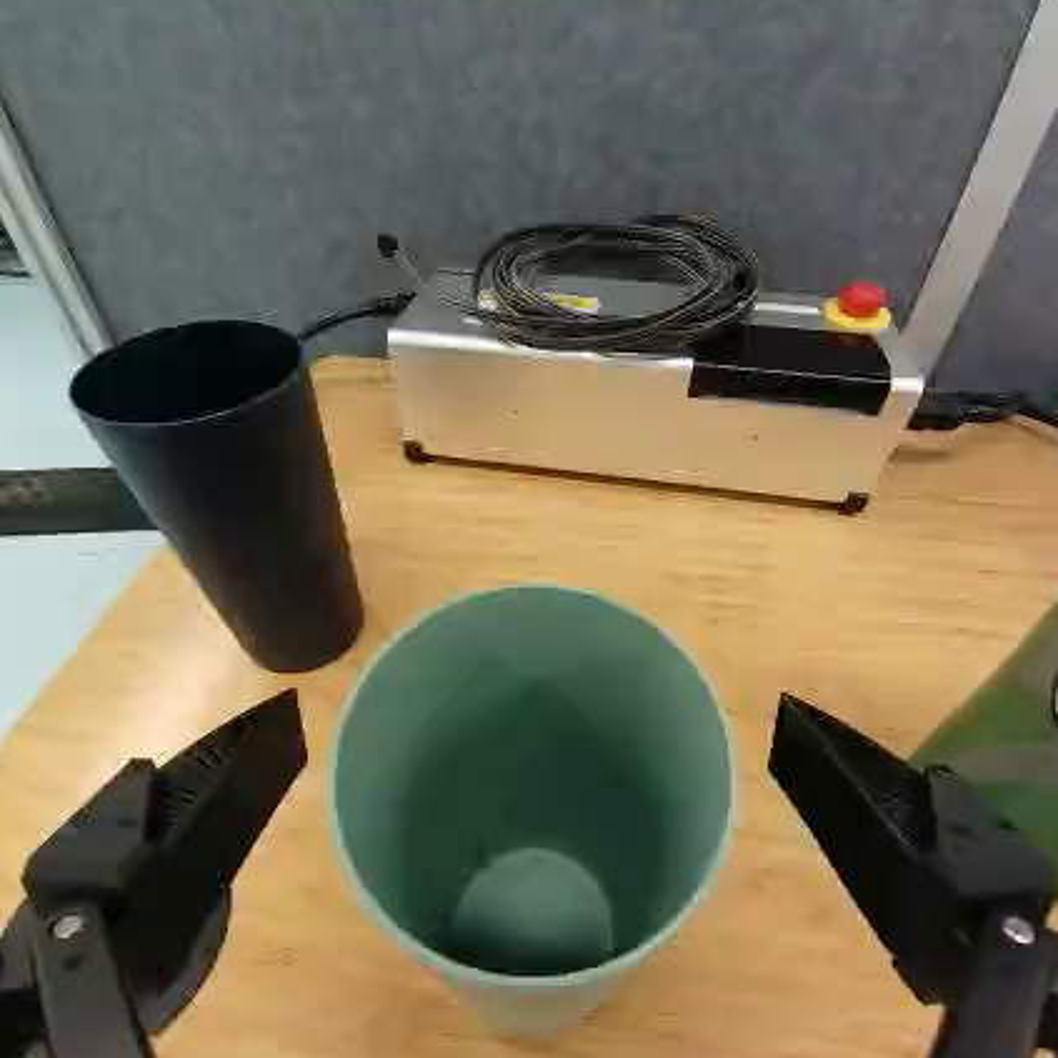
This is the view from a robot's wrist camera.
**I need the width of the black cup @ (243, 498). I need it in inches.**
3

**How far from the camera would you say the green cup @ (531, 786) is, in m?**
0.22

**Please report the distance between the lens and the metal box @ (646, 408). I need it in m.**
0.40

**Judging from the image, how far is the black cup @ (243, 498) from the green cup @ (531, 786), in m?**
0.16

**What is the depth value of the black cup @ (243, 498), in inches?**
9

